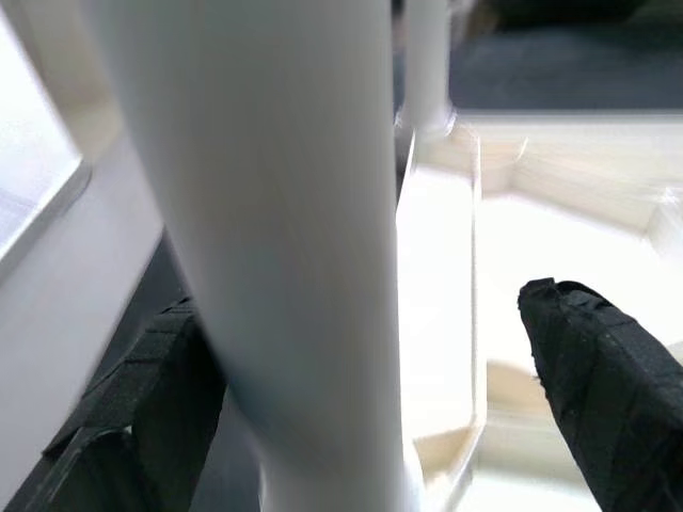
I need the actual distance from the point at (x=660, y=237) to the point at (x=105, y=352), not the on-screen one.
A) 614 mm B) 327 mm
B)
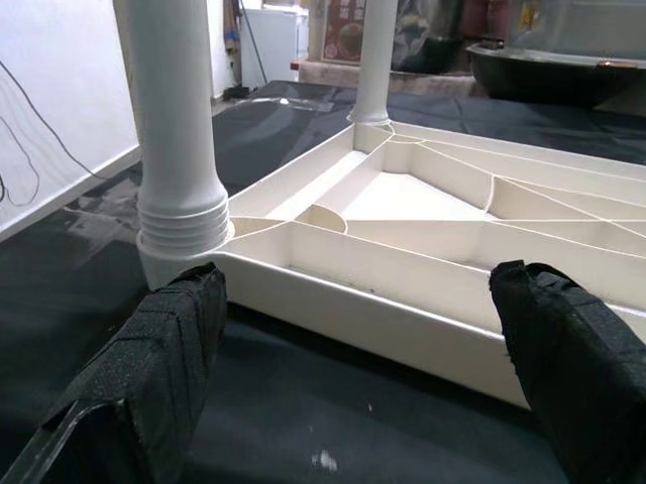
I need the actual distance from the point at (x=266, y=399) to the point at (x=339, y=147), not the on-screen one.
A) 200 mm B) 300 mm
B)
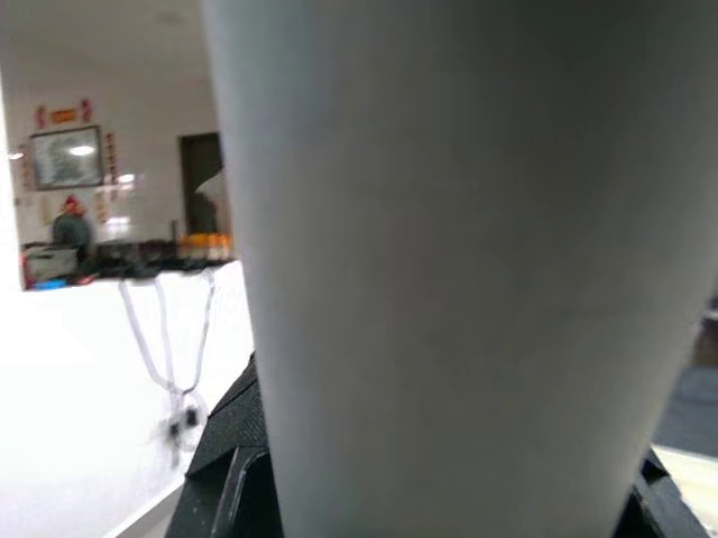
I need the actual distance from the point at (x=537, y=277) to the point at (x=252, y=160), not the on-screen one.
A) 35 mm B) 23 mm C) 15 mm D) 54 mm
A)
